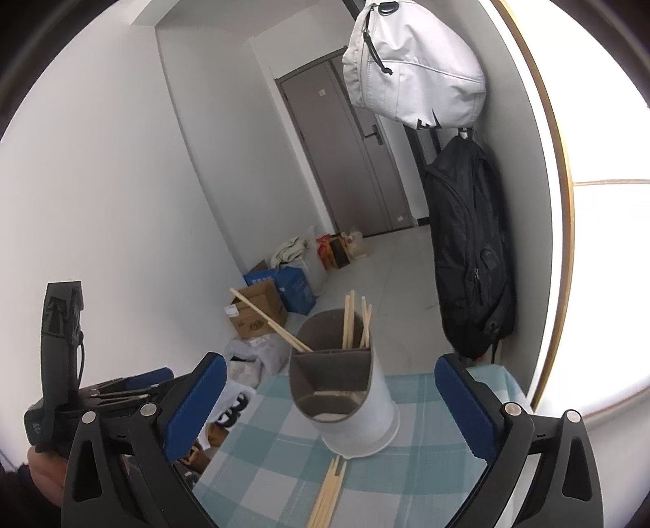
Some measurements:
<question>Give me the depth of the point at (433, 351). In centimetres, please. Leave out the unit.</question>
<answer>92.2</answer>
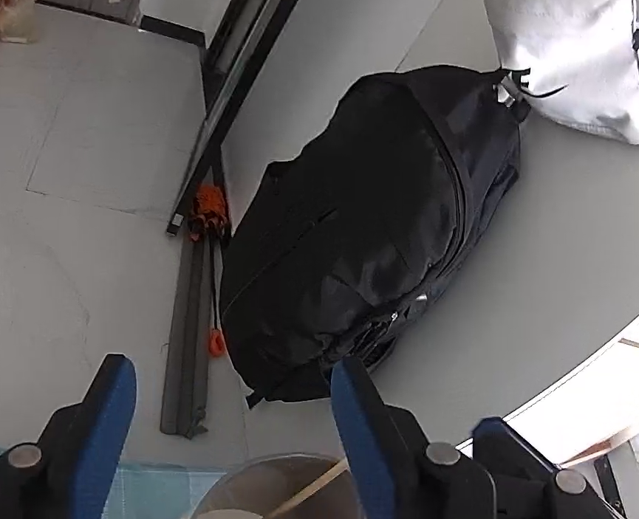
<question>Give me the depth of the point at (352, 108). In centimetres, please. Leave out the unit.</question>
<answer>49.6</answer>
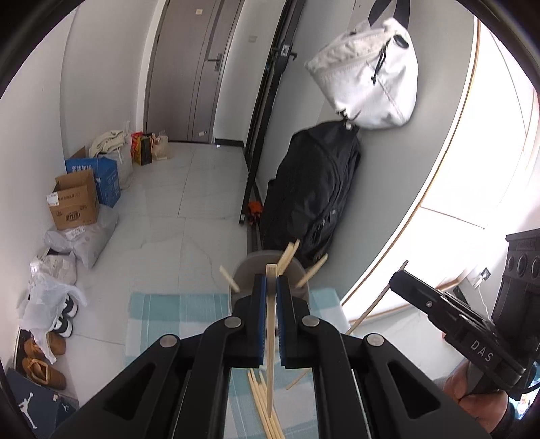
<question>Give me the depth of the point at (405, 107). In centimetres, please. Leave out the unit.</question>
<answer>28.9</answer>
